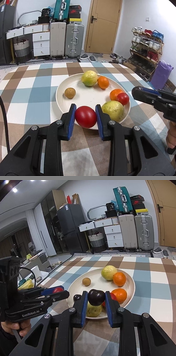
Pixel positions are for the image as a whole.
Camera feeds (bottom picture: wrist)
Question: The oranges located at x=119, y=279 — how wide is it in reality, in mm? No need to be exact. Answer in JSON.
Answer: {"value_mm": 39}

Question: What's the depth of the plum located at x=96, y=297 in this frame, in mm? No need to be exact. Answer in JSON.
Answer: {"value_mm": 112}

